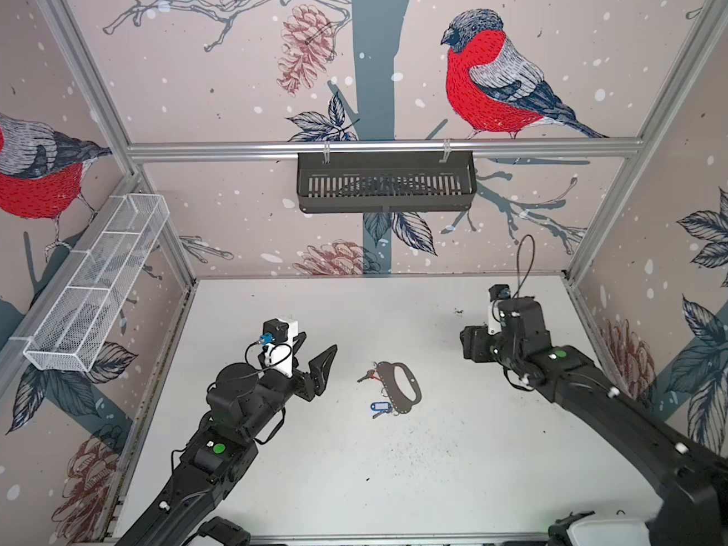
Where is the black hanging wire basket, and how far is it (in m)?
(358, 182), 1.107 m
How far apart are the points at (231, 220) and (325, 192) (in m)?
0.34
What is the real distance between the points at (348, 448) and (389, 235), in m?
0.62
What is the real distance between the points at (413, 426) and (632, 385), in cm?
57.1
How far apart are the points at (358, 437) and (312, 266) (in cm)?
58.3
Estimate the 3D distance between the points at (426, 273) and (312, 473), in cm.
70.6
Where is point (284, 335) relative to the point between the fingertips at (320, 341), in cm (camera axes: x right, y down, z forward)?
-4.2, -1.8, -12.1
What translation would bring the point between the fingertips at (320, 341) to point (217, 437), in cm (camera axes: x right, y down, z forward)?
-13.0, 12.6, -15.5
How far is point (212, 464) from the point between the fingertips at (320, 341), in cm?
27.1
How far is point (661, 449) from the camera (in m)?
0.46
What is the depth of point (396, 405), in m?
0.96
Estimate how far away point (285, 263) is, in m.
1.27
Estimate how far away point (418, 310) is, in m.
1.17
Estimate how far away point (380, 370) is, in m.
1.03
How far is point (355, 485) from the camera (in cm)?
85.9
